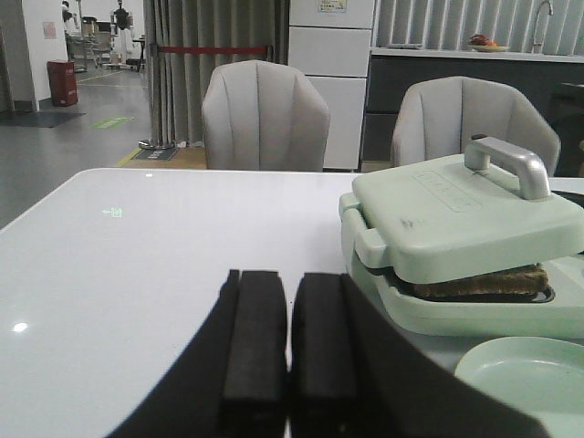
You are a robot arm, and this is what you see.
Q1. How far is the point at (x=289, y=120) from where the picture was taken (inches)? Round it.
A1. 69 inches

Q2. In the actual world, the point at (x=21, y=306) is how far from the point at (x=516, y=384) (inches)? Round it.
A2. 18 inches

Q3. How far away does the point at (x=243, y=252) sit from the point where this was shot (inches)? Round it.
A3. 23 inches

